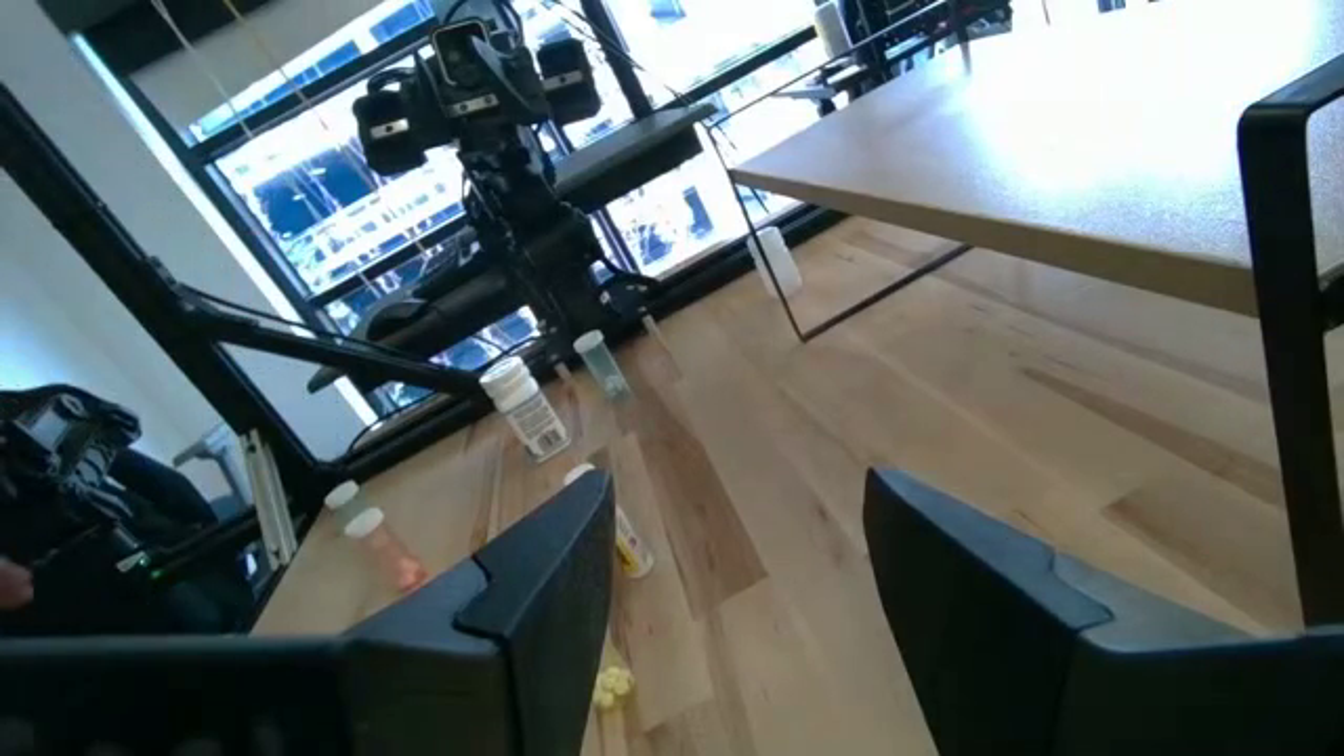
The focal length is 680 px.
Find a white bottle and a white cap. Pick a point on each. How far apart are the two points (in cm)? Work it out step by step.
White bottle: pixel (511, 387), depth ≈ 55.2 cm
White cap: pixel (343, 494), depth ≈ 55.6 cm
Offset across the image ≈ 16.5 cm
Depth offset = 55.6 - 55.2 = 0.4 cm
Straight-line distance = √(offset across the image² + depth offset²) = √(16.5² + 0.4²) = 16.5 cm
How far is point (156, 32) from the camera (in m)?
2.86
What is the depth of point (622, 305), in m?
0.75
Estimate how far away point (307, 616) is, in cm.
53.0
